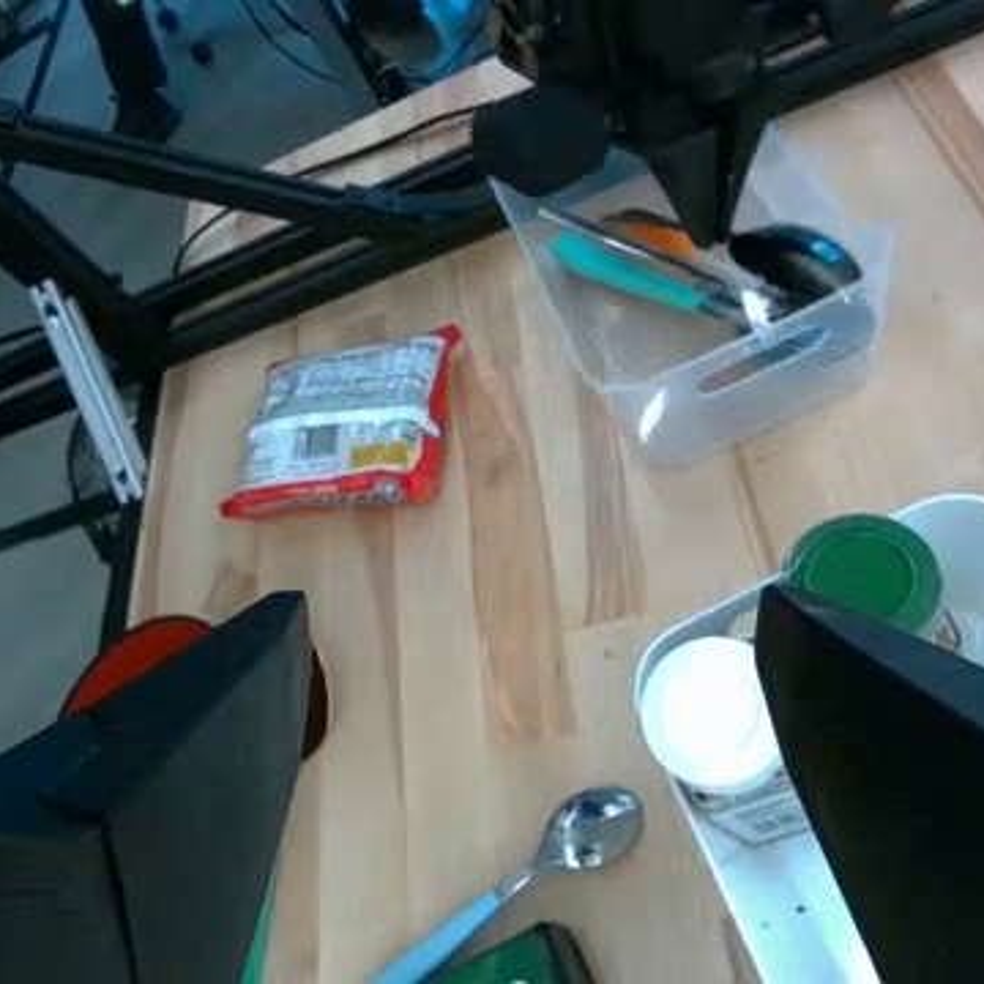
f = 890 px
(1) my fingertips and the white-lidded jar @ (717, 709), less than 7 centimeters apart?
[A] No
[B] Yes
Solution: A
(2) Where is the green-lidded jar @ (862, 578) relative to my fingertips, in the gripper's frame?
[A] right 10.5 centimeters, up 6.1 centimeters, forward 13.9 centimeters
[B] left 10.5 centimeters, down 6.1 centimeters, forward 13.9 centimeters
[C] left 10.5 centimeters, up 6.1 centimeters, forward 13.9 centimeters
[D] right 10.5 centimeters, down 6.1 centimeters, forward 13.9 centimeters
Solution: D
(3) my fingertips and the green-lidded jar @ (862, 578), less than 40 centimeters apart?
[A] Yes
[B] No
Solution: A
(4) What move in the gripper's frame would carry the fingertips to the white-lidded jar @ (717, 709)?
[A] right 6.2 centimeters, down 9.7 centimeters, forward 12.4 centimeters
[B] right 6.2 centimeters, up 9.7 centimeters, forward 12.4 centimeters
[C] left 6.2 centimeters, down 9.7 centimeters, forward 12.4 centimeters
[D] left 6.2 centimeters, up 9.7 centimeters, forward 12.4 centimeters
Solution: A
